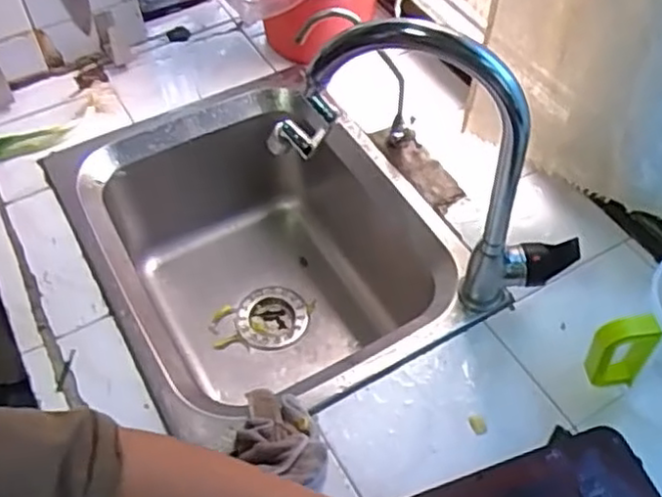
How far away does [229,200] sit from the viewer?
41.72 inches

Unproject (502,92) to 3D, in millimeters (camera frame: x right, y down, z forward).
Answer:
(147, -134, 590)

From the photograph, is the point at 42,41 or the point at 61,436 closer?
the point at 61,436

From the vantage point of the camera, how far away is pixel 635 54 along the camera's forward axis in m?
0.663

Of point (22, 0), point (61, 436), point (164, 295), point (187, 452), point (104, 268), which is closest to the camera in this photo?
point (61, 436)

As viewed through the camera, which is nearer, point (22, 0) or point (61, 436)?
point (61, 436)

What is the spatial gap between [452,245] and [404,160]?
144mm

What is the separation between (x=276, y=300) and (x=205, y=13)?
1.526 feet

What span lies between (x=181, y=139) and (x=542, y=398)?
1.895 ft

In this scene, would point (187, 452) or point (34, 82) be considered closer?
point (187, 452)

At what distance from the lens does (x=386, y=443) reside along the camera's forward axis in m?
0.687

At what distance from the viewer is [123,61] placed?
1031 mm

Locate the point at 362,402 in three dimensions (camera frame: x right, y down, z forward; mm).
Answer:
(33, 160, 715)

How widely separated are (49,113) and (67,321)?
13.44 inches

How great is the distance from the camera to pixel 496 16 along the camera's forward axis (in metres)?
0.725

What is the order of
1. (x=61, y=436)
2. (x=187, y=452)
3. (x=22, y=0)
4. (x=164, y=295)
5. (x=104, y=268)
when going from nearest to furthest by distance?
(x=61, y=436) < (x=187, y=452) < (x=104, y=268) < (x=22, y=0) < (x=164, y=295)

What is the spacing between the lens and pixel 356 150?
3.189 feet

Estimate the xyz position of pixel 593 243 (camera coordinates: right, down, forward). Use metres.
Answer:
(0.321, -0.007, 0.835)

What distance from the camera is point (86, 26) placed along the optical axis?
98.7 centimetres

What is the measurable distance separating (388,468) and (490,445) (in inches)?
4.05

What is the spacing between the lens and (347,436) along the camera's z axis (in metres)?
0.690

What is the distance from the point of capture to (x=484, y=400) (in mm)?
708

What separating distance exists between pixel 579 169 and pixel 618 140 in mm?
83
